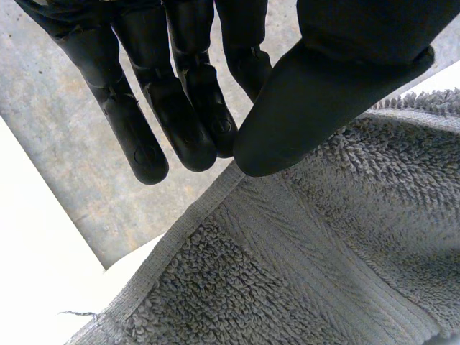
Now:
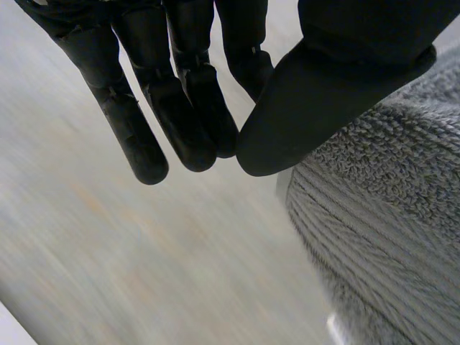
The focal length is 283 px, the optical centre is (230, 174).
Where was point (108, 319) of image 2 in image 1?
[51, 109]
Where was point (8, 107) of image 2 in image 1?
out of view
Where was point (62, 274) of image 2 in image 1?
[20, 63]
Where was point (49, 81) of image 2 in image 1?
out of view
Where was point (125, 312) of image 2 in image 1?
[65, 109]
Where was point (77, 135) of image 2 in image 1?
out of view
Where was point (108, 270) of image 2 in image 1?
[58, 74]
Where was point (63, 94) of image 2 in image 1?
out of view
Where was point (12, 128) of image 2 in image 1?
out of view
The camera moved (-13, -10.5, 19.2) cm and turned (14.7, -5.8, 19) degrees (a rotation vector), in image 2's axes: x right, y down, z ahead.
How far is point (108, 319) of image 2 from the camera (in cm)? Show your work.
Match in image 1: (51, 109)
Lens distortion: small
Without the rotation = (51, 109) rotated by (-14.7, 5.8, -19) degrees = (89, 236)
Shift in y = 236 - 319 = -83 px
Pixels from centre = 236 - 174 = 62 px
Depth = (focal length * move down - pixels from centre * move ahead) / shift = (283 * (-10.5) - 62 * 19.2) / (-83) = (-2971.5 - 1190.4) / (-83) = -4161.9 / (-83) = 50.1 cm
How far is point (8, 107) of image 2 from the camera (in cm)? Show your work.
Match in image 1: out of view, so can't triangulate
Depth ~ 55.3 cm
